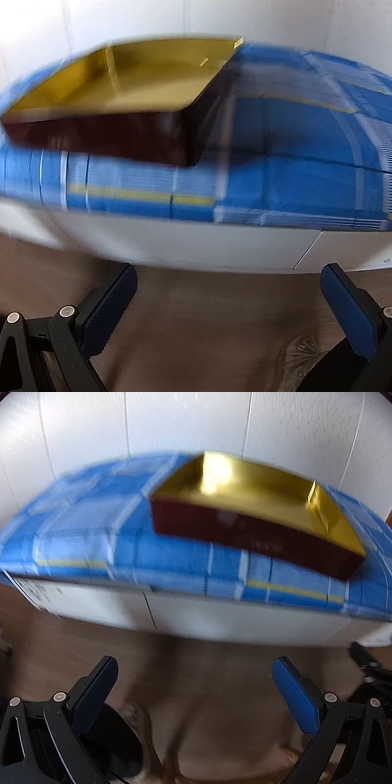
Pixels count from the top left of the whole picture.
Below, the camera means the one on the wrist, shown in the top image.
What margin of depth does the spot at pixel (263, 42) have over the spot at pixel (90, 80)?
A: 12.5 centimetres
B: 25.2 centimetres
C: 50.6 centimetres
A
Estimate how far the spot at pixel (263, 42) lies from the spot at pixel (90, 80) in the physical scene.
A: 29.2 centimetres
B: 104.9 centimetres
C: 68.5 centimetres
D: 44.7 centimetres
D
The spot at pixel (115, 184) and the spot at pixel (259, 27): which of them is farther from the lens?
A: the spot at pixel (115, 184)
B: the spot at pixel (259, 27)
B
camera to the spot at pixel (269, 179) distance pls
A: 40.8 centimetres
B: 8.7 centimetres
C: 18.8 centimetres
C
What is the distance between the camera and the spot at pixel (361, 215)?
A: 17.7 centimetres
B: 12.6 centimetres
A
